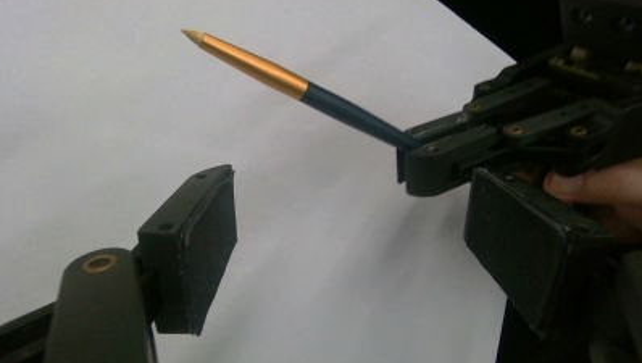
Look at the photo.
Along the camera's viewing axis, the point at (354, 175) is 23.7 centimeters out.
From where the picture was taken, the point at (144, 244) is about 6.9 centimeters away.
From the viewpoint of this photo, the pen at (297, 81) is 11.4 centimeters away.
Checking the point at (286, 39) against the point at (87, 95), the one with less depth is the point at (87, 95).
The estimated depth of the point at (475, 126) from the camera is 17.1 centimeters.
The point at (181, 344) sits 14.7 centimeters from the camera.
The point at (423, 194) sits 15.3 centimeters from the camera.
